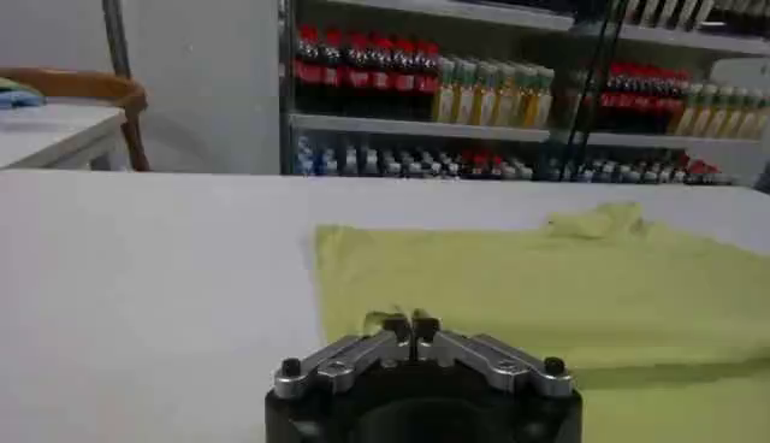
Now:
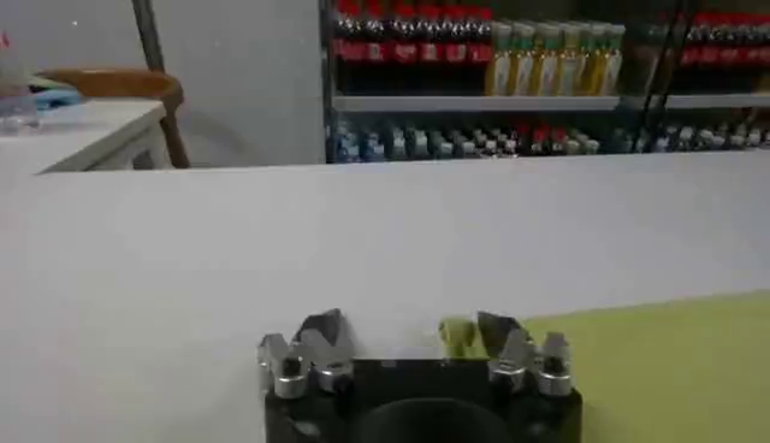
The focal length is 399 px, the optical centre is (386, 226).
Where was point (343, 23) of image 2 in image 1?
[303, 48]
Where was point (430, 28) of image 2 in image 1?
[382, 58]
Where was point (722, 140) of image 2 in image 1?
[637, 174]
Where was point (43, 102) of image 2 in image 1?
[6, 103]
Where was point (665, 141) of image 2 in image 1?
[592, 173]
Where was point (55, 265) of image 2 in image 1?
[17, 241]
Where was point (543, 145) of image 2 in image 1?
[483, 169]
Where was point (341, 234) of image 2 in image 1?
[256, 229]
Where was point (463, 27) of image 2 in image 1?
[412, 59]
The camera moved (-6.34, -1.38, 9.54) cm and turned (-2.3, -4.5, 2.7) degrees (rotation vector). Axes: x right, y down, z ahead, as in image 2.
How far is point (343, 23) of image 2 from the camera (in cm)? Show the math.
Same point in image 1: (303, 48)
Lens distortion: small
Without the rotation = (303, 48) rotated by (2.3, 4.5, -2.7) degrees = (325, 35)
Disparity in x = 325 − 343 = -18 px
Pixels from centre = 325 − 386 = -61 px
Depth = (focal length × move right − pixels from centre × move ahead) / disparity = (399 × (-6.34) − (-61) × 9.54) / (-18) = (-2529.66 − (-581.94)) / (-18) = -1947.72 / (-18) = 108.2 cm
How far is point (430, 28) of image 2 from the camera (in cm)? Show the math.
Same point in image 1: (382, 58)
Lens distortion: small
Without the rotation = (382, 58) rotated by (2.3, 4.5, -2.7) degrees = (405, 38)
Disparity in x = 405 − 430 = -25 px
Pixels from centre = 405 − 386 = 19 px
Depth = (focal length × move right − pixels from centre × move ahead) / disparity = (399 × (-6.34) − 19 × 9.54) / (-25) = (-2529.66 − 181.26) / (-25) = -2710.92 / (-25) = 108.4 cm
